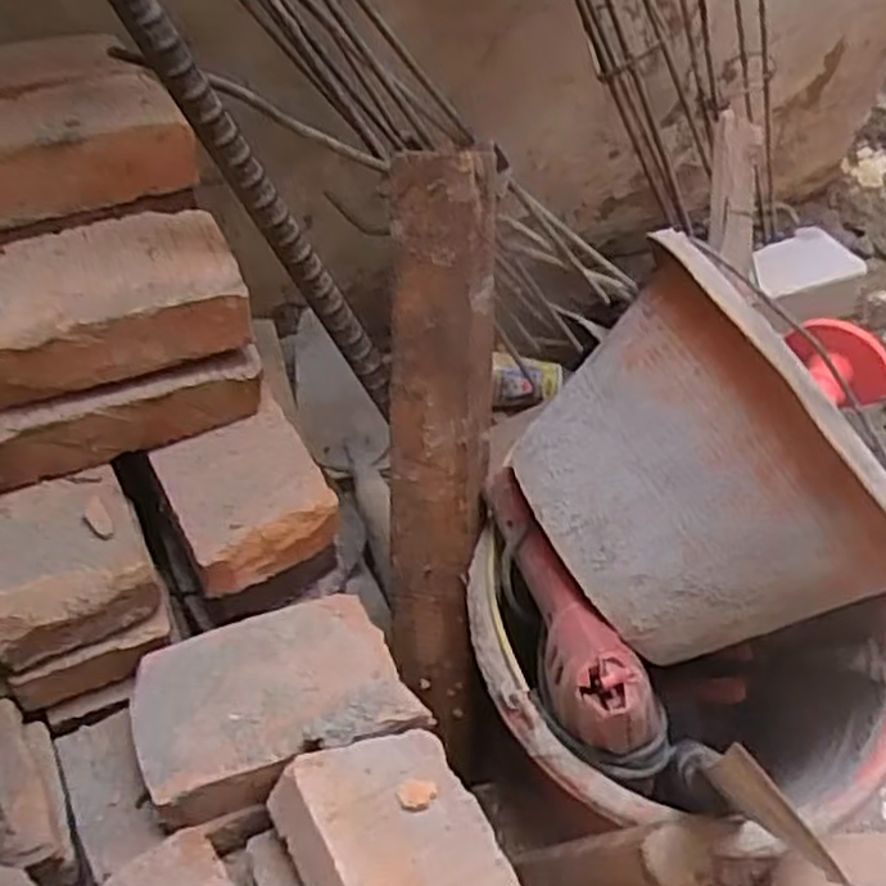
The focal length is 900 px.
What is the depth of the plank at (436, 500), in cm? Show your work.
Endpoints: (455, 151), (455, 771)
Actual size ≈ 40.1 cm
Size in pixels = 771 - 151 = 620 px
Depth = focal length * actual size / size in pixels = 900 * 40.1 / 620 = 58.2 cm
